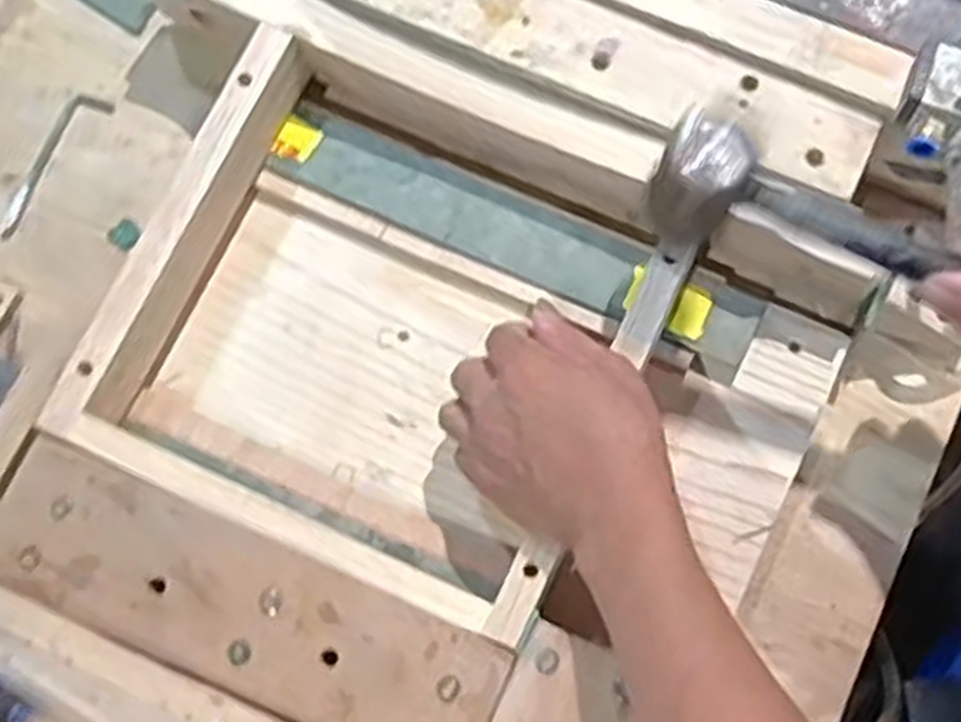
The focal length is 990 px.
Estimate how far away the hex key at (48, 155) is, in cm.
64.1
